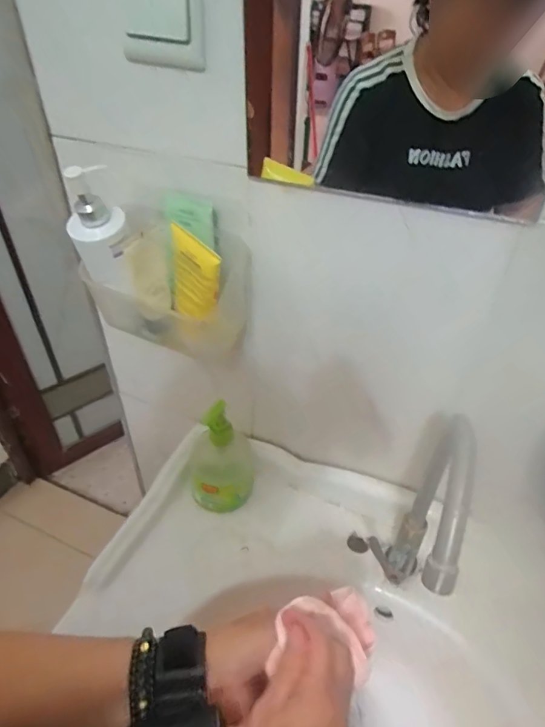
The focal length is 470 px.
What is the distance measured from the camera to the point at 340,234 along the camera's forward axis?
18.24 inches

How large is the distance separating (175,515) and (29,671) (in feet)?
1.022

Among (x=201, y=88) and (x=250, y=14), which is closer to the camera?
(x=201, y=88)

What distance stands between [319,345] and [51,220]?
3.060 ft

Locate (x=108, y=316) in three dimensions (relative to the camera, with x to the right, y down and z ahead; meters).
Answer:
(-0.188, -0.054, 0.534)

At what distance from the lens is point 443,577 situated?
0.329 m

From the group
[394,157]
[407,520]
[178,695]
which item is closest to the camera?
[178,695]

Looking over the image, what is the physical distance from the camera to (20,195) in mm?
1164

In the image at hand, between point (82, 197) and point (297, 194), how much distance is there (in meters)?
0.197

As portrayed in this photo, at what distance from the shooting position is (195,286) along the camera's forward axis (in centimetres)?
42.2

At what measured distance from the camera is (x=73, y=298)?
56.23 inches

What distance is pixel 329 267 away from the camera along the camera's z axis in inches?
19.77

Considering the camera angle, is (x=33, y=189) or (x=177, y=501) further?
(x=33, y=189)

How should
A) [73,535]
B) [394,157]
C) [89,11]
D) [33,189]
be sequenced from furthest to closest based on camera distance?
[73,535]
[33,189]
[394,157]
[89,11]

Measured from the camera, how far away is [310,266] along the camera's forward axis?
506 mm

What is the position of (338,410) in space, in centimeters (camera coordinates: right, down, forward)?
(8.8, 6.3, 62.2)

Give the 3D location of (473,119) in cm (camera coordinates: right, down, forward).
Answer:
(34.6, -42.0, 80.2)

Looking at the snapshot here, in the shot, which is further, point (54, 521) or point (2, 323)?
point (54, 521)

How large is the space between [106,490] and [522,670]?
4.244ft

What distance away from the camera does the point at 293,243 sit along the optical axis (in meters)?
0.485

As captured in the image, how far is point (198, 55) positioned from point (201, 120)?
6.52 inches

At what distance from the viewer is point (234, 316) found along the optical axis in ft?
1.826

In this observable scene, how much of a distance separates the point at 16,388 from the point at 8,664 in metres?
1.157
